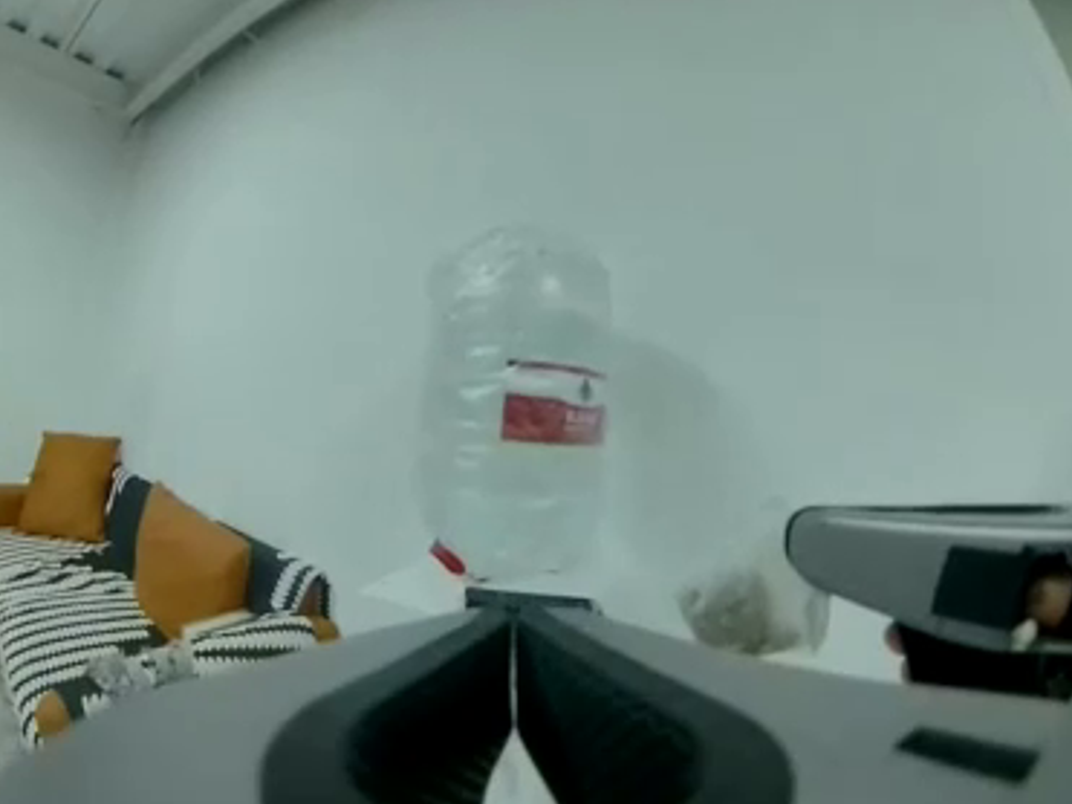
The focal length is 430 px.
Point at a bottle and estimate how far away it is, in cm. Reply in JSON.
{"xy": [509, 469], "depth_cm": 51.8}
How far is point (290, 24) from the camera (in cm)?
144.5
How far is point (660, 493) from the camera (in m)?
0.705
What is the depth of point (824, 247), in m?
0.636
